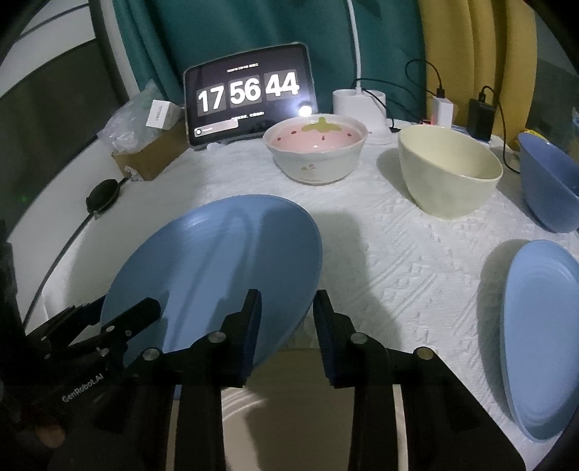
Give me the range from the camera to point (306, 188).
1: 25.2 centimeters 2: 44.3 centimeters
1
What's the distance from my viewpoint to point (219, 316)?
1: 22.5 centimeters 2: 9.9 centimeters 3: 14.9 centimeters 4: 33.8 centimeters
3
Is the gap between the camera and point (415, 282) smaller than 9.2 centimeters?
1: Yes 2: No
2
